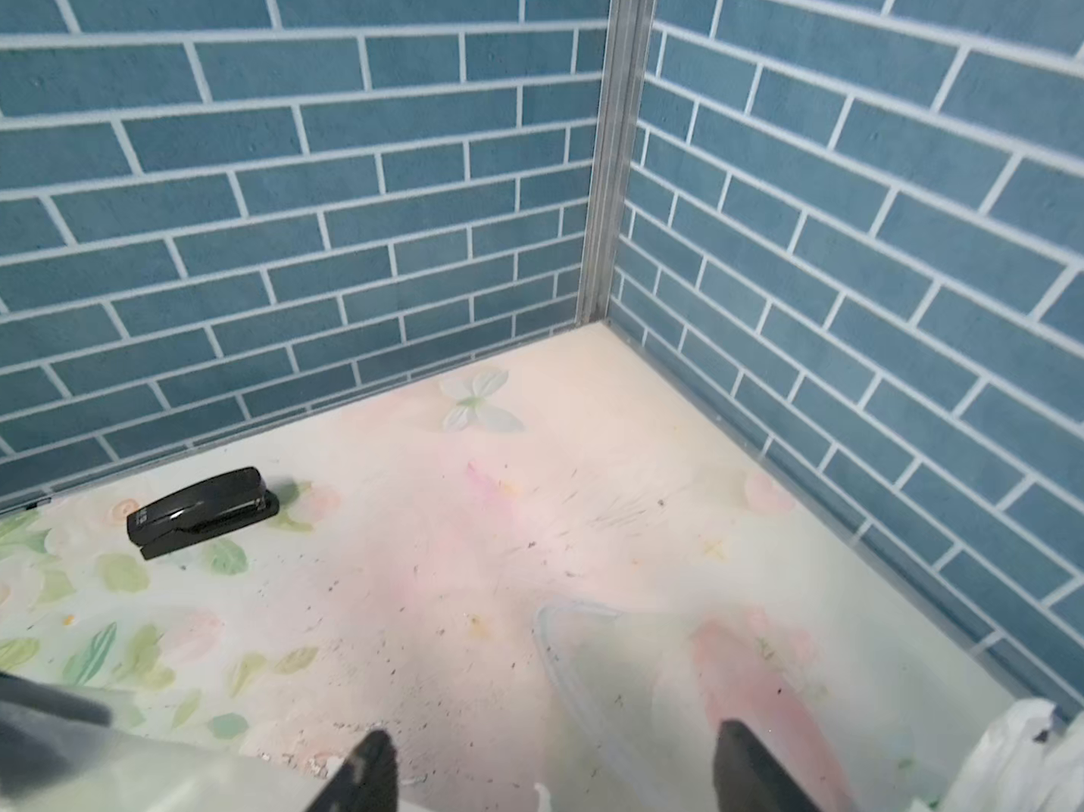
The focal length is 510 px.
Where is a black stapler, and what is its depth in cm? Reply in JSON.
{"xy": [229, 502], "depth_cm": 42.8}
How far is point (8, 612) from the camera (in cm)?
38.6
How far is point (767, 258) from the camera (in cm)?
49.0
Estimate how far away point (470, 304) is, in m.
0.639
